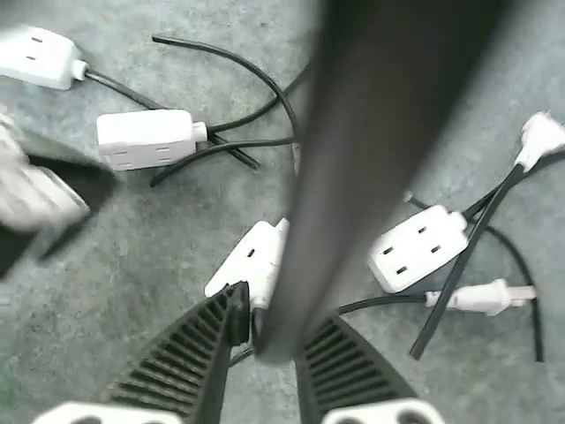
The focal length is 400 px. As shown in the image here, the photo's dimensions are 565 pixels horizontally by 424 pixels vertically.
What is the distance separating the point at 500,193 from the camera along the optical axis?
0.762ft

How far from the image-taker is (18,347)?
0.21 metres

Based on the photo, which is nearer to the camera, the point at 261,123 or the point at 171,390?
the point at 171,390

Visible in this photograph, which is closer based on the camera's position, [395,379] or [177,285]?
[395,379]

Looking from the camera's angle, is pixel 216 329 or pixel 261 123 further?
pixel 261 123

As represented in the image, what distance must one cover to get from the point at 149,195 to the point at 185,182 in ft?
0.07

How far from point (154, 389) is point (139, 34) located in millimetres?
235

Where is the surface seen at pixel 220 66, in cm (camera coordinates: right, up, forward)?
(-4.4, 9.0, 24.7)

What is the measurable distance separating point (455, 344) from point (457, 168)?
100mm

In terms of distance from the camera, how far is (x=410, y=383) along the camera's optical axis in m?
0.21

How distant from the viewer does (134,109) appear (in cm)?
24.1

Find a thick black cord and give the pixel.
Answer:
(353, 132)

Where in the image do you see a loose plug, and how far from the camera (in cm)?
(481, 296), 22.1 cm

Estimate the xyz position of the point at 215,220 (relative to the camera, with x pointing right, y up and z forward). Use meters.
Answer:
(-0.043, -0.005, 0.229)

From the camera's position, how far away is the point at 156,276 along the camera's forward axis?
0.22 metres

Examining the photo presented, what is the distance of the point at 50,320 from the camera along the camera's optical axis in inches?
8.55

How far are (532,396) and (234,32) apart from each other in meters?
0.27

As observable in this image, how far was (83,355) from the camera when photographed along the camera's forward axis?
214 mm

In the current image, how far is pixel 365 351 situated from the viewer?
0.09 m
